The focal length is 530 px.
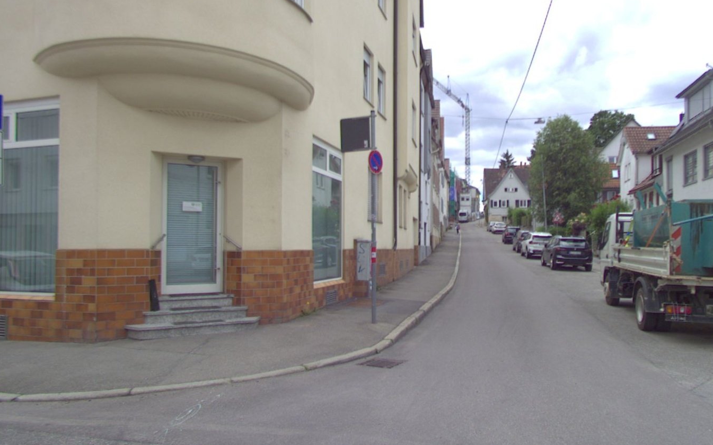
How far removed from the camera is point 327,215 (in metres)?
12.3

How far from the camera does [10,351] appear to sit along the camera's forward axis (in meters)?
7.68

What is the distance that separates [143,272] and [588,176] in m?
43.2

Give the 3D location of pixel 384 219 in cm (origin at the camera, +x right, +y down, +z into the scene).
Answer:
(85, -9, 1599)

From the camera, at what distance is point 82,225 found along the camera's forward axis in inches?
312

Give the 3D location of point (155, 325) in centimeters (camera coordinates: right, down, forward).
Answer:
(-295, 148, 808)

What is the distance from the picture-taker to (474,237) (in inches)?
2568

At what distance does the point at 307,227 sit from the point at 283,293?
1.53m

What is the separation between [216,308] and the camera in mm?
8595

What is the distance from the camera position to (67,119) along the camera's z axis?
319 inches

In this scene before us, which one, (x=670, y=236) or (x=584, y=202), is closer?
(x=670, y=236)

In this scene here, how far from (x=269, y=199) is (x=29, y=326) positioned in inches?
152

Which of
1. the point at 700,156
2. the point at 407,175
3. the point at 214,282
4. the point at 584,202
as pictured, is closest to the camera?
the point at 214,282

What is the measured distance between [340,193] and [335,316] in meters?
3.31

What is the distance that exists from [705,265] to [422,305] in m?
5.82

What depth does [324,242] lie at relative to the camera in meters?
12.3

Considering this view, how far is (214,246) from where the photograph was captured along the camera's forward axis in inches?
354

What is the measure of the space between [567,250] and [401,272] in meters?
8.89

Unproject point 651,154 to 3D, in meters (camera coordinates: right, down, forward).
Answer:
(17.56, -3.97, 30.08)

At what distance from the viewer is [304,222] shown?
10.0 metres

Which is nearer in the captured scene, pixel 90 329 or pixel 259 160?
pixel 90 329

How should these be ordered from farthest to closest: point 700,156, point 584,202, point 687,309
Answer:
point 584,202 > point 700,156 > point 687,309

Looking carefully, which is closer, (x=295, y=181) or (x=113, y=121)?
(x=113, y=121)
